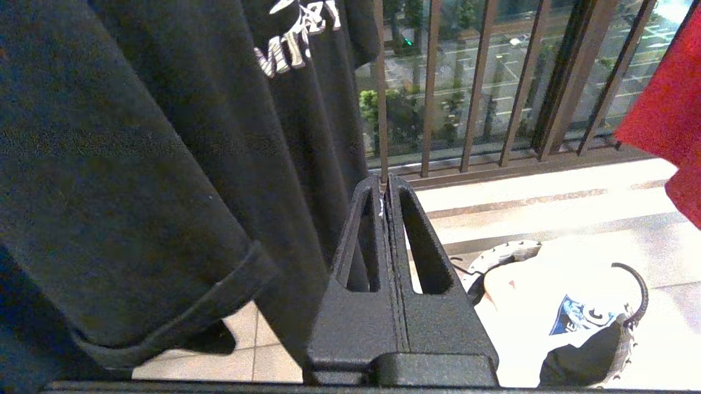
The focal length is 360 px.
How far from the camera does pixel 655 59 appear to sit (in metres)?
0.983

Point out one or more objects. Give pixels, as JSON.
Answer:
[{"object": "tiled floor", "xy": [547, 208]}]

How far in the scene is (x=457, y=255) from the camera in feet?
4.090

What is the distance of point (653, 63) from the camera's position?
990 millimetres

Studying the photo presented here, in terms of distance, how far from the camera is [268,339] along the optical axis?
110.1 cm

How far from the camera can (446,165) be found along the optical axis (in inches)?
45.78
